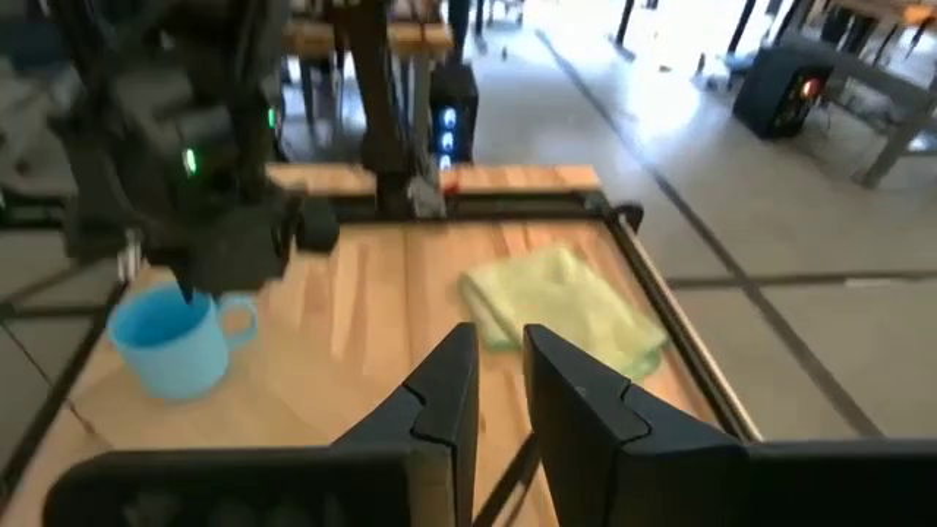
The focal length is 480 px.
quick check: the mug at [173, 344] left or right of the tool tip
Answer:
left
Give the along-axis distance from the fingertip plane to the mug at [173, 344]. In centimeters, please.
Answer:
26.5
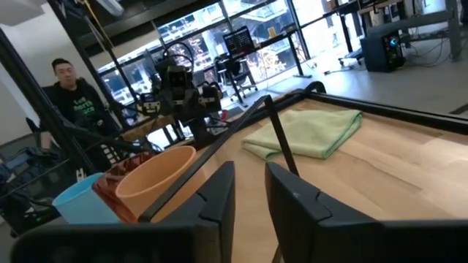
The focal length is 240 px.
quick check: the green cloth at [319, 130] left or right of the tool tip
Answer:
right
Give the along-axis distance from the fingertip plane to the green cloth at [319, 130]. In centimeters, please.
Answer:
39.1
